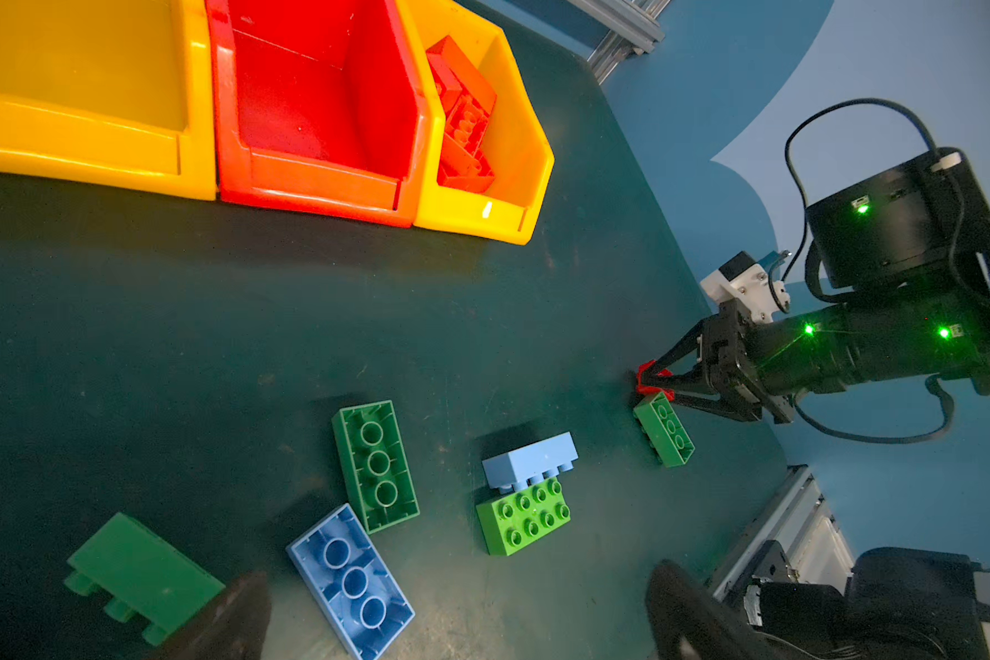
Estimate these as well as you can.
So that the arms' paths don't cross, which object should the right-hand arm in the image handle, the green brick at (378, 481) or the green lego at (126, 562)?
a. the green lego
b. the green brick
b. the green brick
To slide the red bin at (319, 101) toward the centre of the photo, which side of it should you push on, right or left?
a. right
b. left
b. left
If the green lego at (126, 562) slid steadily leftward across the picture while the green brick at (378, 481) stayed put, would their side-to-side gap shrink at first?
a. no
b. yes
a. no
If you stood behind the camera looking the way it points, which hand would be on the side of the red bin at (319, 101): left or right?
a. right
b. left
b. left
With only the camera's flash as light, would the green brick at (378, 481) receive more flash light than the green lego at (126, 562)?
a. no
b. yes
a. no
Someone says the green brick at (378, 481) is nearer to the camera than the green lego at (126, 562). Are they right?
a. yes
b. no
b. no
